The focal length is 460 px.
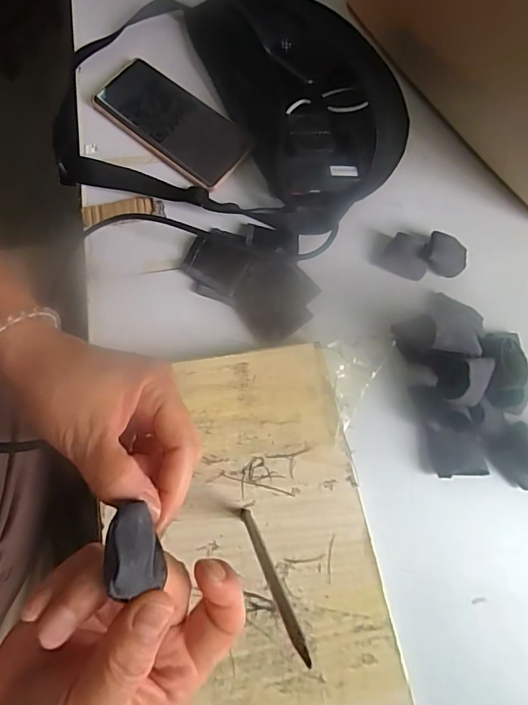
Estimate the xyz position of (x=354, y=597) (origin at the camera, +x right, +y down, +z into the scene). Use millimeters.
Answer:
(51, 151, 384)

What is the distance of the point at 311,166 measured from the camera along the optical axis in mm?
405

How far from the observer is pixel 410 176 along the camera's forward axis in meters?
0.465

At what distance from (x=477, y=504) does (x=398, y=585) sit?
8.5cm

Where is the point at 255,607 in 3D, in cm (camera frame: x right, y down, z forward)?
(-1.5, 15.7, 36.9)

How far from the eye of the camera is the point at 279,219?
415 mm

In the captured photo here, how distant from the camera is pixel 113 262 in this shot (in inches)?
15.41

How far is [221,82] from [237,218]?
172 mm

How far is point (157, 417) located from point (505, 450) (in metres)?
0.295

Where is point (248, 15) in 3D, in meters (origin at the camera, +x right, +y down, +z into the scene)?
(-0.014, -0.349, 0.403)

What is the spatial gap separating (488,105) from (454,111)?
3.4 centimetres

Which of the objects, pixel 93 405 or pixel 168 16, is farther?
pixel 168 16

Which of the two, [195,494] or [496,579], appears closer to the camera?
[195,494]

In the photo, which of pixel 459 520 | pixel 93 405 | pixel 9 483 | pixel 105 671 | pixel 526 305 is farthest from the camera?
pixel 526 305

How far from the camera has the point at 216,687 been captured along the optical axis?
35.7 cm

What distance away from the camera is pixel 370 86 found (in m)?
0.411

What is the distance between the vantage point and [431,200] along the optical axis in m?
0.470

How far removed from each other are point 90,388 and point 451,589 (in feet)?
1.024

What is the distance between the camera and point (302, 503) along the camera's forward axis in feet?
1.260

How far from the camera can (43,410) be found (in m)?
0.238

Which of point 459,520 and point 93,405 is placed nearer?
point 93,405

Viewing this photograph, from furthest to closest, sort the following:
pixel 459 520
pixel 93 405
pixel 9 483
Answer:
pixel 459 520 > pixel 9 483 > pixel 93 405

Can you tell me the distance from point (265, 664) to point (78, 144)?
433 mm
